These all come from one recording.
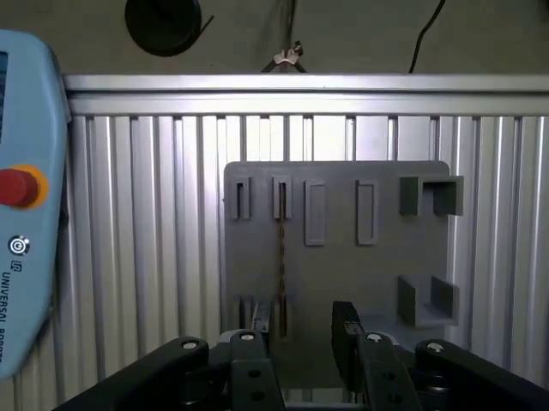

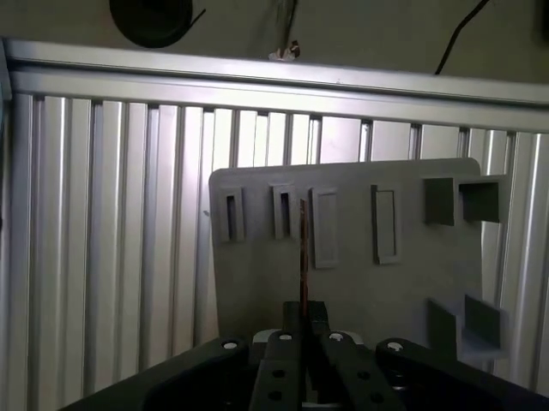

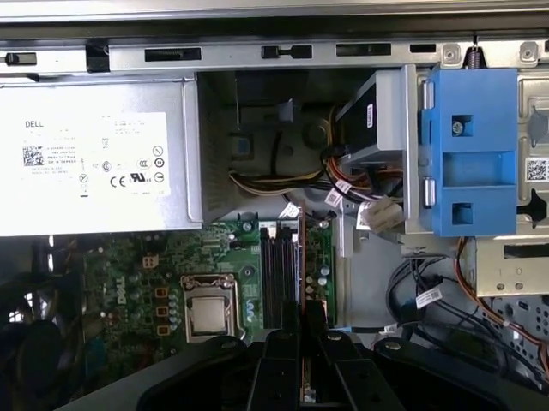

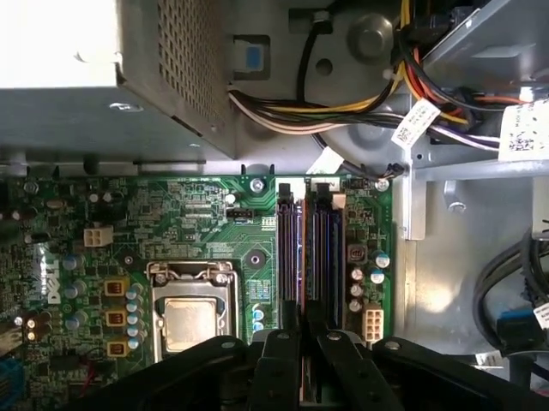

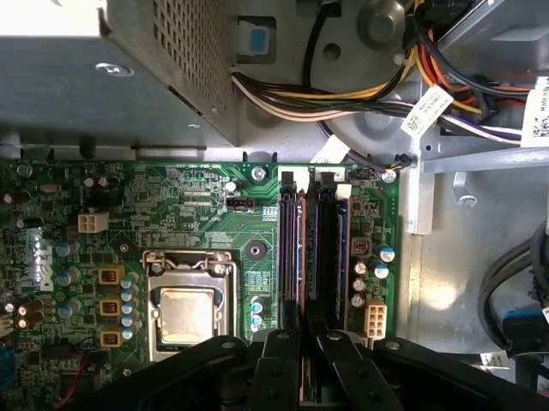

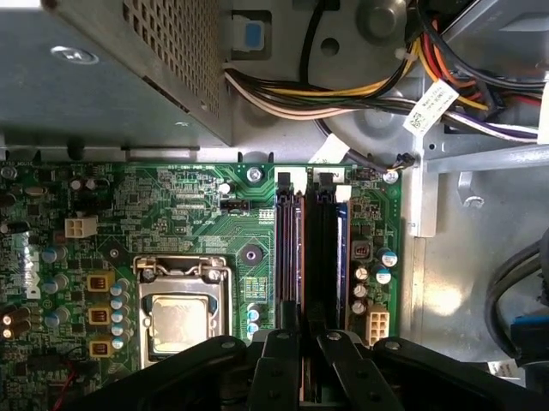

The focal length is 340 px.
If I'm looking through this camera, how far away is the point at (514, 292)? From where the picture was taken, the point at (514, 292) is about 20.2 cm away.
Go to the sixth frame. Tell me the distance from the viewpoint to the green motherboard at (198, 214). As far as I can tell, the green motherboard at (198, 214) is 18.3 cm from the camera.
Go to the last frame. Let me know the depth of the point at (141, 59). The distance from the camera to the point at (141, 59) comes out to 6.3 cm.
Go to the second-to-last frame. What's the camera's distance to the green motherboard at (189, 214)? The range from the camera to the green motherboard at (189, 214) is 19.2 cm.
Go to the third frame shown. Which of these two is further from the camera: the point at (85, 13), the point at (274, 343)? Between the point at (85, 13) and the point at (274, 343), the object deeper in the scene is the point at (85, 13).
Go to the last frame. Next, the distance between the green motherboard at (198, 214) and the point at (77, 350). The point at (77, 350) lies at a distance from the green motherboard at (198, 214) of about 10.5 cm.
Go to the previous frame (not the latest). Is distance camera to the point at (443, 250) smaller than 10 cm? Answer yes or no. no
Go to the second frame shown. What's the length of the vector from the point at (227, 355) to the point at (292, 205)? The point at (292, 205) lies at a distance from the point at (227, 355) of about 15.1 cm.
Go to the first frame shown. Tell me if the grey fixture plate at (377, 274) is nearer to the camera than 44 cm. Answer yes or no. yes
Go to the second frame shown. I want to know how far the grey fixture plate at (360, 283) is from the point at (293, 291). A straight line from the grey fixture plate at (360, 283) to the point at (293, 291) would be 5.1 cm long.
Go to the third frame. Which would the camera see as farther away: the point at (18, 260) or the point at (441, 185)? As for the point at (18, 260) and the point at (441, 185), the farther away is the point at (18, 260).
